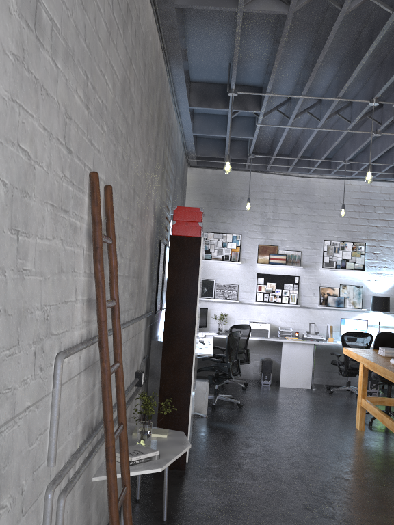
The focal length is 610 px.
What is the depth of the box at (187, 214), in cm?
543.8
